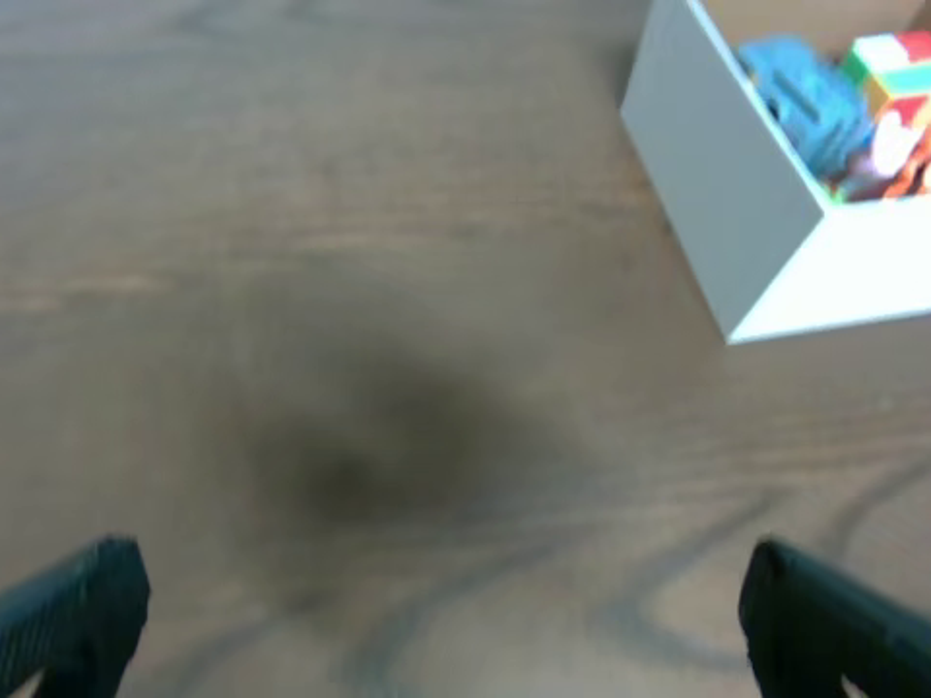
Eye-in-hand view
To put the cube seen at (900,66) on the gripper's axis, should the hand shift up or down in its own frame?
Up.
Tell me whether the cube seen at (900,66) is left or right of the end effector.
right
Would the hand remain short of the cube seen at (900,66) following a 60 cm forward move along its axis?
No.
